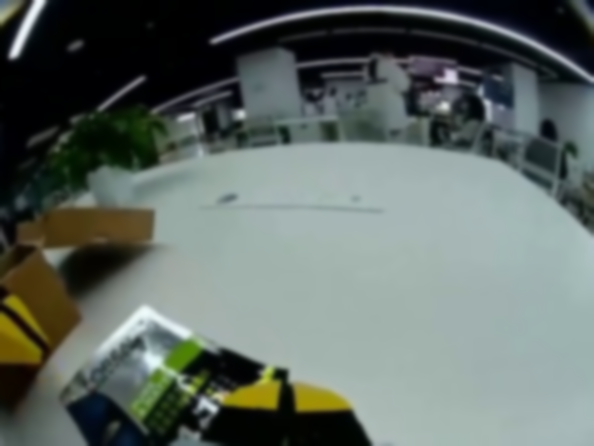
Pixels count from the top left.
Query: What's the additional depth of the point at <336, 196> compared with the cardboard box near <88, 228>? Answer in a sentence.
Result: The gap is 0.172 m.
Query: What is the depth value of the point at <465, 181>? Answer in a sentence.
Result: It's about 0.406 m away.
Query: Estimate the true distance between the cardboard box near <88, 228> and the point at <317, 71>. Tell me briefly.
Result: Close to 6.567 m.
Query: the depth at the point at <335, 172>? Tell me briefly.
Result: Estimated at 0.490 m.
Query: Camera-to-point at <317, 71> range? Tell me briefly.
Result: Roughly 5.456 m from the viewpoint.
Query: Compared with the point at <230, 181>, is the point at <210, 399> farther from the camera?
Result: Nope
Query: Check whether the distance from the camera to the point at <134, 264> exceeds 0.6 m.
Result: Nope
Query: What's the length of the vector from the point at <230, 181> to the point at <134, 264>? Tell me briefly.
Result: Around 0.308 m, point to point.
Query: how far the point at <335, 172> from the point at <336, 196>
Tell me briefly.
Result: About 0.143 m apart.
